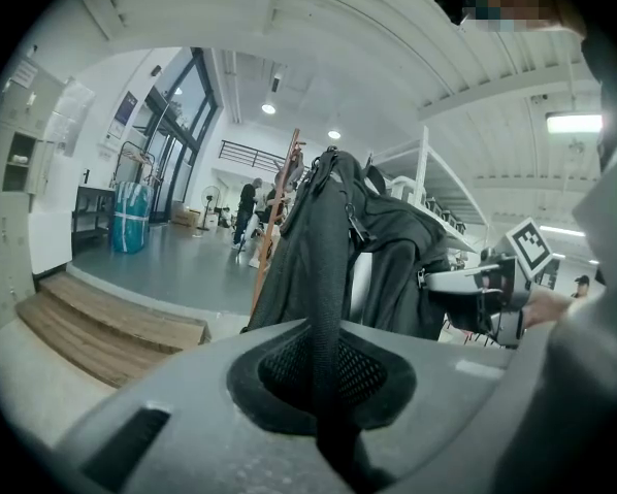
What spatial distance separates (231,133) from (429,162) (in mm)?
7314

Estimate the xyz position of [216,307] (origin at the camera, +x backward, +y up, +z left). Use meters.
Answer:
(-1.219, -0.535, 0.811)

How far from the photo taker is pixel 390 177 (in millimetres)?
1367

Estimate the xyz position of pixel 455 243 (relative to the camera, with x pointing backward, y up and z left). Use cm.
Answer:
(-119.4, 2.4, -146.2)

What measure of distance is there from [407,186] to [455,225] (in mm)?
866

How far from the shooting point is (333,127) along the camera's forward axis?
513.8 centimetres

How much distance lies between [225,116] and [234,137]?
97.3cm

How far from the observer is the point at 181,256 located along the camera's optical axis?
1.99 meters

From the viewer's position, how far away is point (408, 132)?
149.8cm

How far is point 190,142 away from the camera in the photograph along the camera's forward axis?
3577 mm

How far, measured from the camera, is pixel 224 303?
132.8cm

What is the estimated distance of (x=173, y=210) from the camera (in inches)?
150.07

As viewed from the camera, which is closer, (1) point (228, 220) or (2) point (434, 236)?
(2) point (434, 236)

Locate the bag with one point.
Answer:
[326, 230]

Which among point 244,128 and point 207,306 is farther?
point 244,128

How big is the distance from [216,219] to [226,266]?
4.45 m

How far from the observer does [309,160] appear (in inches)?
245.15
